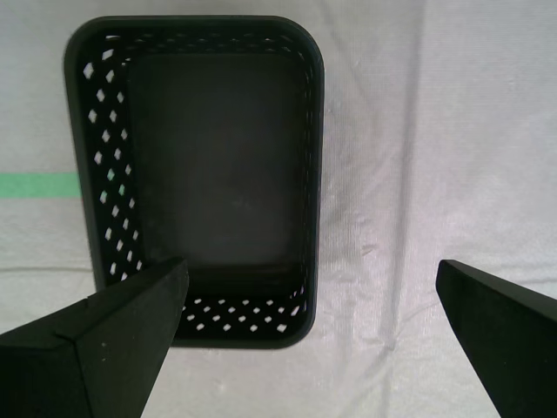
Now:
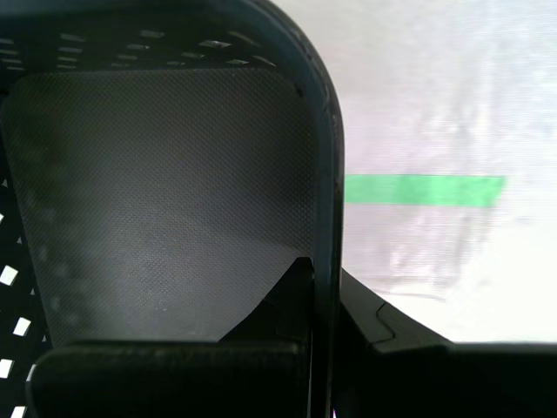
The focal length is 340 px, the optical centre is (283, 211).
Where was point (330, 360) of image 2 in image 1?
on the gripper
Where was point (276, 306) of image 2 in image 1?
on the gripper
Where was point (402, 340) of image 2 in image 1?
on the gripper
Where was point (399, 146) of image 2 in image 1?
hidden
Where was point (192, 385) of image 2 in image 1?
on the gripper
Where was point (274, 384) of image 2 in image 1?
on the gripper
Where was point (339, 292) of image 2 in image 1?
on the gripper
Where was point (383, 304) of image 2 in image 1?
on the gripper
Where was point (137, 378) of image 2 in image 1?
on the gripper
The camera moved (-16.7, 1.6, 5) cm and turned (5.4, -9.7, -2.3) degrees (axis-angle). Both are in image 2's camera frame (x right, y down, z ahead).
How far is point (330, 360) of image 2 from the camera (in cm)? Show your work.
In image 1: it moves with the camera, so can't triangulate
Depth: about 7.8 cm
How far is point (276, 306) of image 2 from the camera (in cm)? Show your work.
In image 1: it moves with the camera, so can't triangulate
Depth: about 7.2 cm
